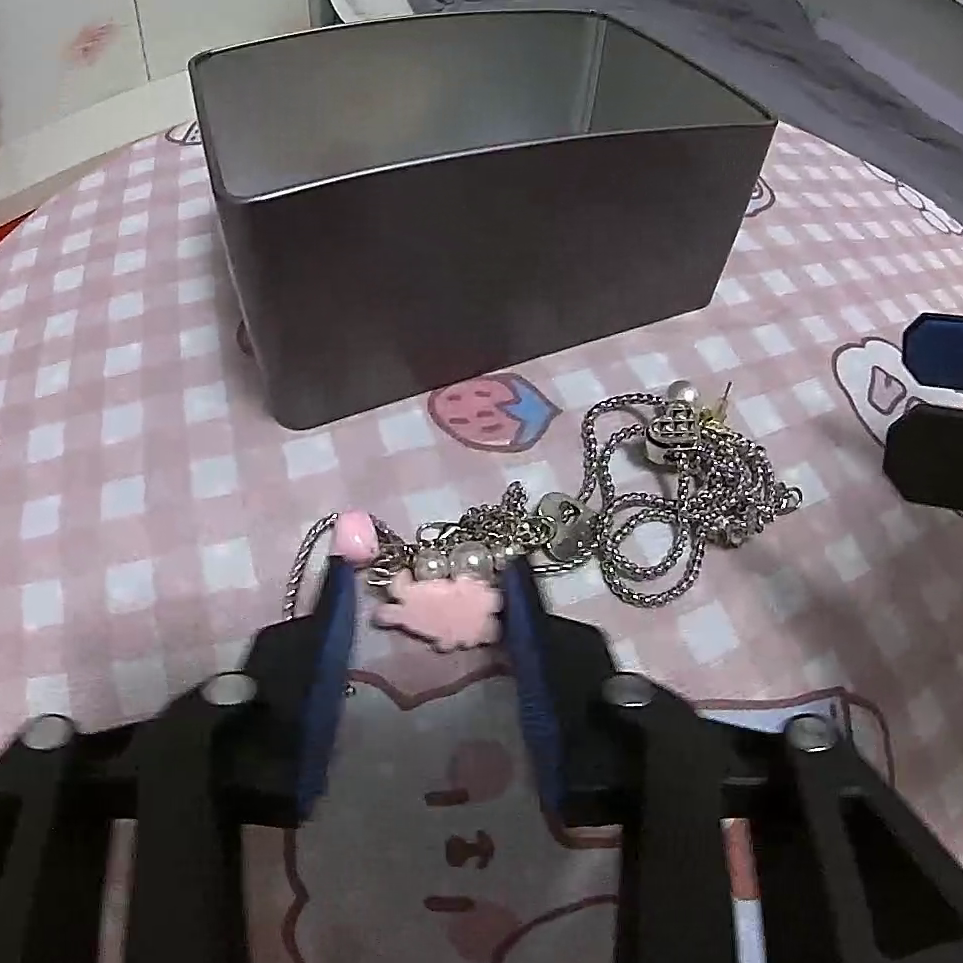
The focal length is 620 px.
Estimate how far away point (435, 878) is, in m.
0.090
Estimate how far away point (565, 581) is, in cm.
12.8
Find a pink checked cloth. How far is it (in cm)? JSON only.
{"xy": [67, 510], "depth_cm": 13.4}
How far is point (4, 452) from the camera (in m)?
0.144
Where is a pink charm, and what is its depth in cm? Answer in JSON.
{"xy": [451, 614], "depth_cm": 11.9}
